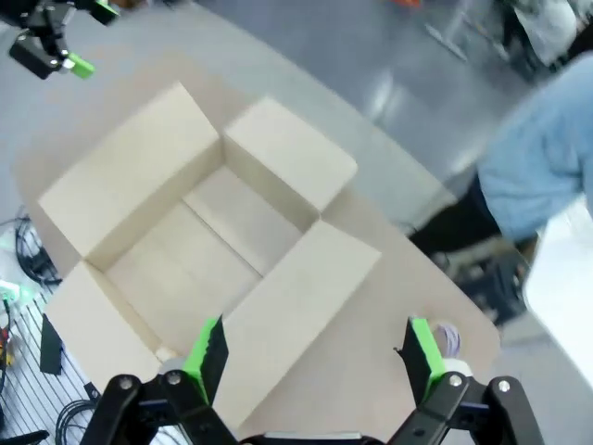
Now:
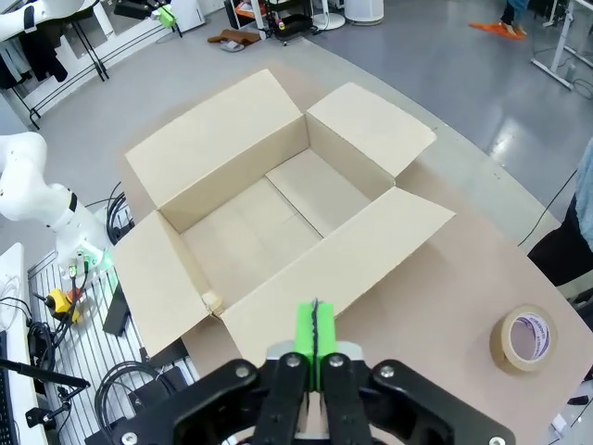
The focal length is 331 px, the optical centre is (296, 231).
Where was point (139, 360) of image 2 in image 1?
[86, 397]
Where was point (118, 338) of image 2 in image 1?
[58, 377]
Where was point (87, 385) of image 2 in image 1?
[46, 435]
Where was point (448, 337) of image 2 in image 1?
[374, 346]
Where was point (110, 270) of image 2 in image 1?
[31, 304]
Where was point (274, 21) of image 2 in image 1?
out of view
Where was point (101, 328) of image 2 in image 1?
[38, 369]
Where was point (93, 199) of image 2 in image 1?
out of view
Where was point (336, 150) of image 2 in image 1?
[256, 175]
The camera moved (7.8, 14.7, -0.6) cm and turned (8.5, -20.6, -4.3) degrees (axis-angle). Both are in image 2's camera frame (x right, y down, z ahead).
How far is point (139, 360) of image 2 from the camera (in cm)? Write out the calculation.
Match in image 1: (86, 397)
Lens distortion: too large to triangulate
Depth ≈ 67.9 cm
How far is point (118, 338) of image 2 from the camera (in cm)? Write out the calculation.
Match in image 1: (58, 377)
Lens distortion: too large to triangulate
Depth ≈ 71.3 cm
